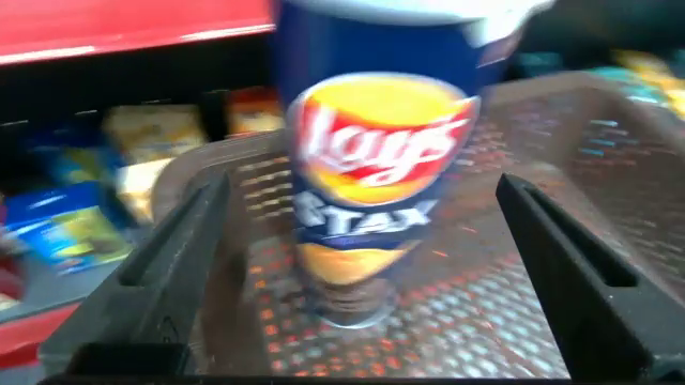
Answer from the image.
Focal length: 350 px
Work out how far the surface at (x=643, y=334) is from the surface at (x=533, y=235). Tell me briefly. -> Straight line: 3.8 cm.
the depth at the surface at (x=533, y=235)? Tell me briefly. -> Depth: 9.8 cm.
At what distance from the camera does the surface at (x=413, y=21) appear? Answer in a sentence. -> I'd say 6.9 cm.
which of the surface at (x=512, y=205) and the surface at (x=183, y=320) does the camera see from farther away
Tell me briefly. -> Farther: the surface at (x=512, y=205)
